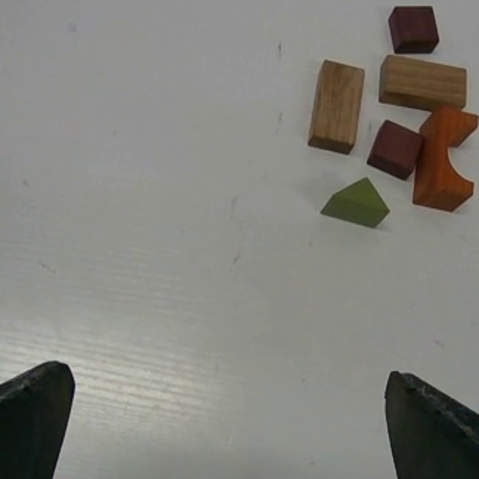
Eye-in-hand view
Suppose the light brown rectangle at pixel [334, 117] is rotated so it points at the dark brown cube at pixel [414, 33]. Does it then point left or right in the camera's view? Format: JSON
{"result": "right"}

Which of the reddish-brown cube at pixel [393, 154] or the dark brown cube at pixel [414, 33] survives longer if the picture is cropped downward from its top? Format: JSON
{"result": "the reddish-brown cube"}

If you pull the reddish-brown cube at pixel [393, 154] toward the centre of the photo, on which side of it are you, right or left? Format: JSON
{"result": "left"}

